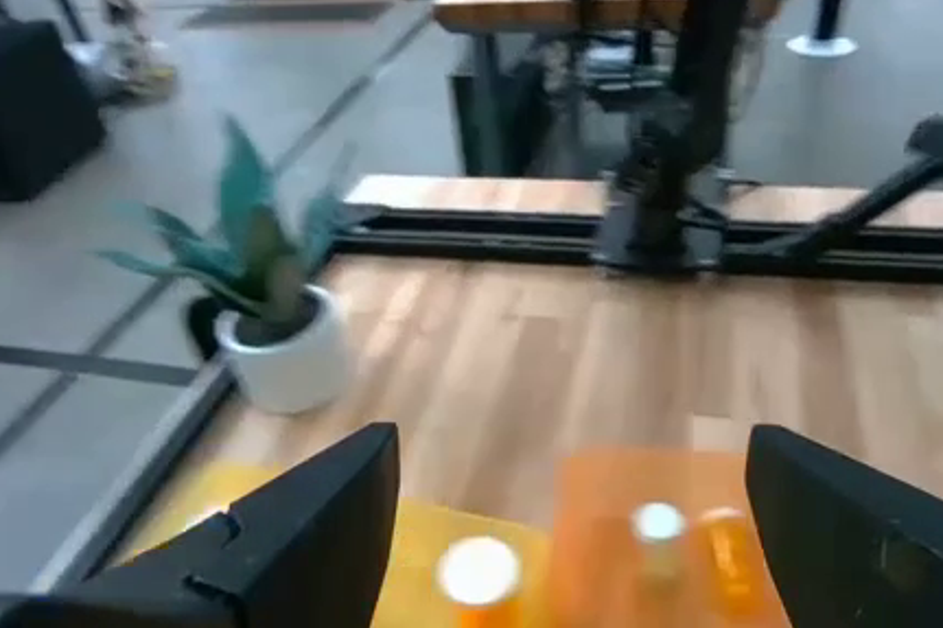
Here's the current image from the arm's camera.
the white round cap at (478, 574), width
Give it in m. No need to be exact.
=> Looks like 0.05 m.
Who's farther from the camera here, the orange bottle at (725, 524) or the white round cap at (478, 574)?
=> Looks like the orange bottle.
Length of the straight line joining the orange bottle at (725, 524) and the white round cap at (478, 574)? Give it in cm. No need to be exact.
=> That's roughly 18 cm.
